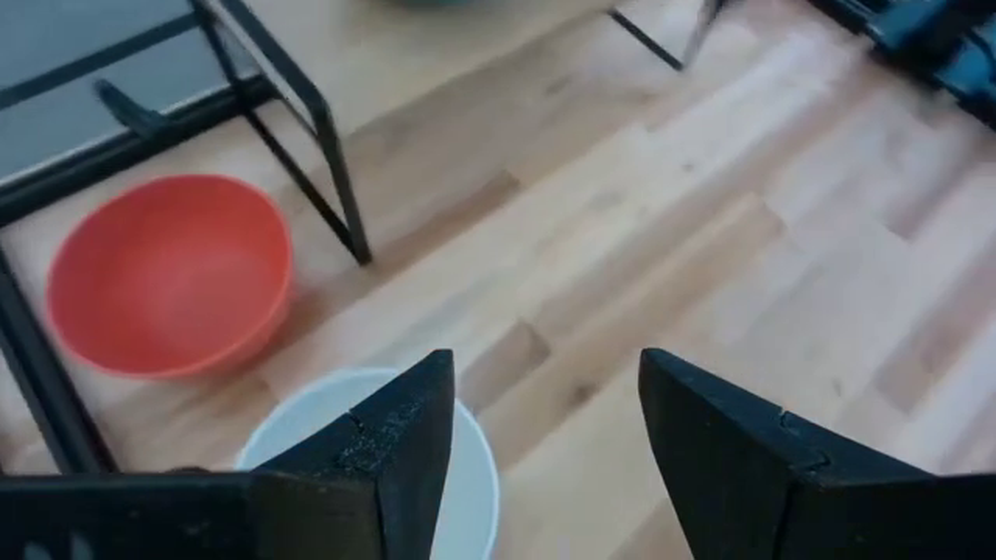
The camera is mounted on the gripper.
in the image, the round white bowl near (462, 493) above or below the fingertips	below
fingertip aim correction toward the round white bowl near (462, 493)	4 cm left and 18 cm down
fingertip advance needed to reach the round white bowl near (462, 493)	16 cm
